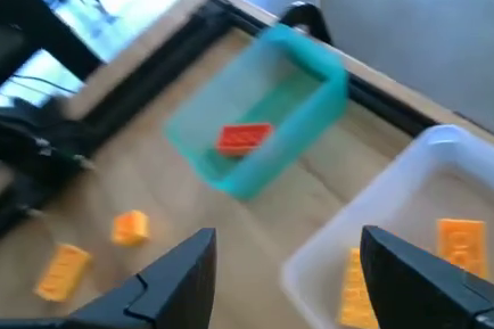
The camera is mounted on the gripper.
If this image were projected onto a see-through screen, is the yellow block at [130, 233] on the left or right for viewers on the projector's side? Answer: left
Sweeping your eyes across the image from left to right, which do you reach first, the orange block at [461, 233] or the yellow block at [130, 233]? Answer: the yellow block
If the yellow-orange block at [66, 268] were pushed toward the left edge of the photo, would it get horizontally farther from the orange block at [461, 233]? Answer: yes
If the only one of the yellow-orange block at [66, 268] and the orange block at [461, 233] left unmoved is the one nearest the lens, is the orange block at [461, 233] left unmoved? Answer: yes
